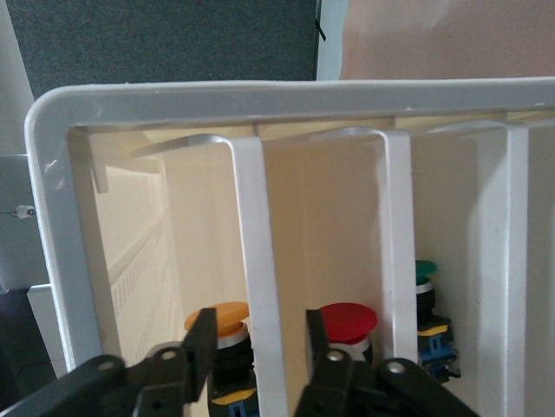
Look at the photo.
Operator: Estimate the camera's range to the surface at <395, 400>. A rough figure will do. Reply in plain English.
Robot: The estimated depth of the surface at <395, 400> from the camera is 0.10 m.
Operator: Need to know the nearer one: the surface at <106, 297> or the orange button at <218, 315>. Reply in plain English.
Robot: Looking at the surface at <106, 297> and the orange button at <218, 315>, what sits nearer the lens is the surface at <106, 297>.
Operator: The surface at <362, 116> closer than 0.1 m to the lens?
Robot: nope
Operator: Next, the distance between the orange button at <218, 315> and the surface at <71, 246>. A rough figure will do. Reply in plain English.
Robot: The actual distance between the orange button at <218, 315> and the surface at <71, 246> is close to 0.08 m.
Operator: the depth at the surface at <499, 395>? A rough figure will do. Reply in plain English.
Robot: The surface at <499, 395> sits 0.19 m from the camera.
